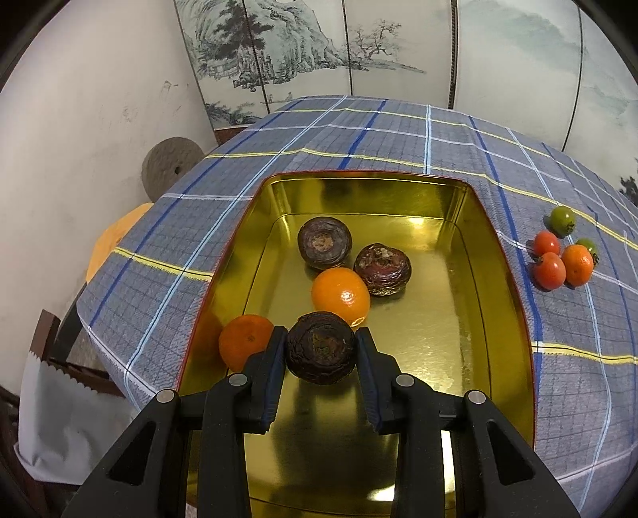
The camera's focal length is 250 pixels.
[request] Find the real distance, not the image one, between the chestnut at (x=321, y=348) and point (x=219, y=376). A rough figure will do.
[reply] 8 centimeters
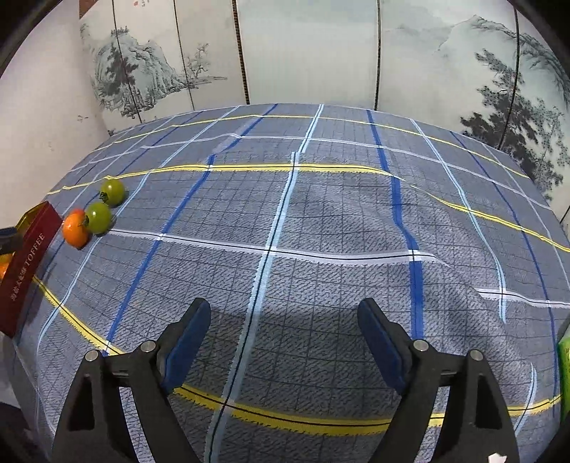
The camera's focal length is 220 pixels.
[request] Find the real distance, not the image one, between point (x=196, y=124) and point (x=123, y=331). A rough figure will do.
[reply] 44 centimeters
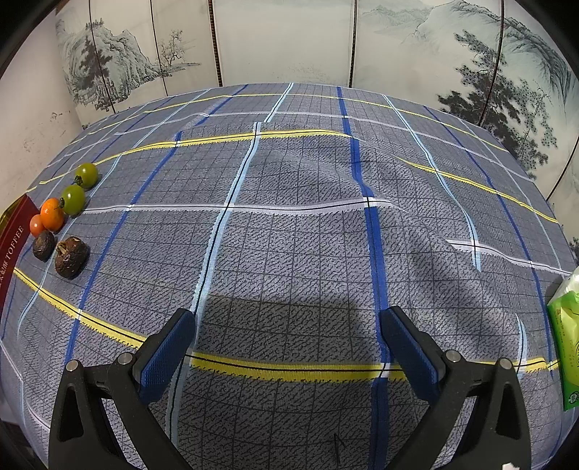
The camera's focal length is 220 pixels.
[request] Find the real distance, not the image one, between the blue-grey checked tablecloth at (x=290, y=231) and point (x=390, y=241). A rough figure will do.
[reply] 7 centimeters
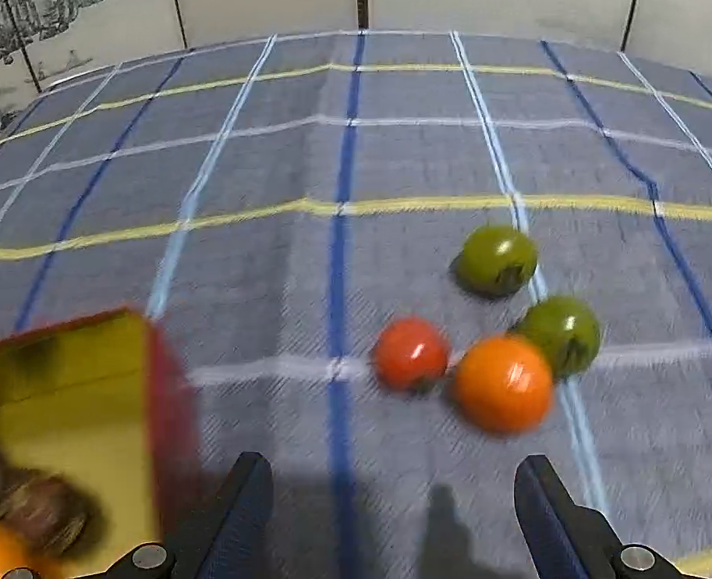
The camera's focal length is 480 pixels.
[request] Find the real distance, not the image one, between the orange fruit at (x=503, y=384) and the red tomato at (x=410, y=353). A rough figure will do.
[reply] 4 centimeters
